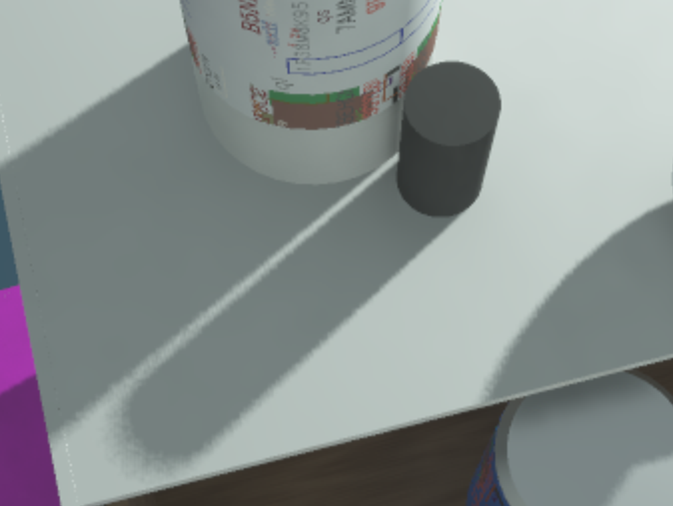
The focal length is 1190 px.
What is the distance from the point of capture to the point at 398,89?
403mm

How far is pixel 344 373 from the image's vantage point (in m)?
0.412

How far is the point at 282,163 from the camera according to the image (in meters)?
0.429

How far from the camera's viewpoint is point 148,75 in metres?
0.461

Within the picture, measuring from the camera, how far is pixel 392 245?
0.432 m

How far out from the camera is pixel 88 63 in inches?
18.24

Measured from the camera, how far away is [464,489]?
530 millimetres

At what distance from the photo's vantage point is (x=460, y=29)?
469mm
